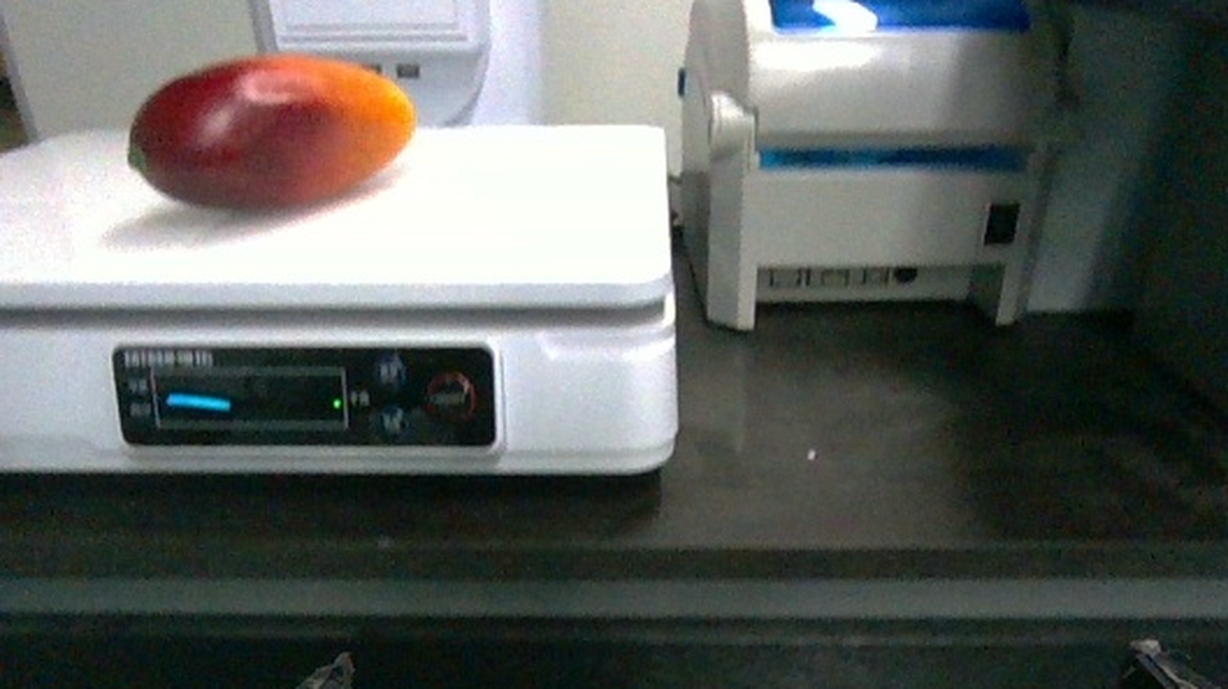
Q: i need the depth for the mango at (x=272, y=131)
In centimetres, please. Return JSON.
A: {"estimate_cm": 35.5}
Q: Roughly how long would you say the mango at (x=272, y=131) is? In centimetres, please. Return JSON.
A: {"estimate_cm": 11.5}
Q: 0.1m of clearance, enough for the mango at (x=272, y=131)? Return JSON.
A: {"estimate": true}
